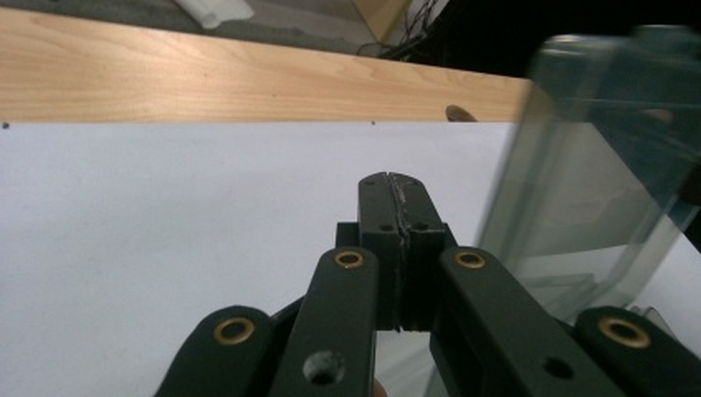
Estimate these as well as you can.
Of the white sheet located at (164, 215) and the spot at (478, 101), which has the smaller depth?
white sheet located at (164, 215)
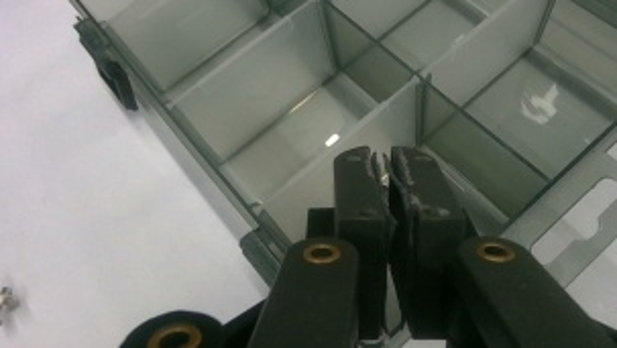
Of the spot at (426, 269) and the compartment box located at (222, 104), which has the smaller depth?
spot at (426, 269)
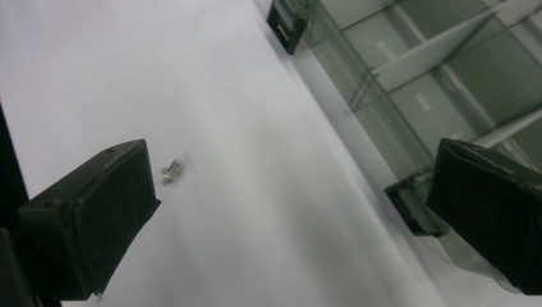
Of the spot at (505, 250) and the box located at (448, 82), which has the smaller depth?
spot at (505, 250)
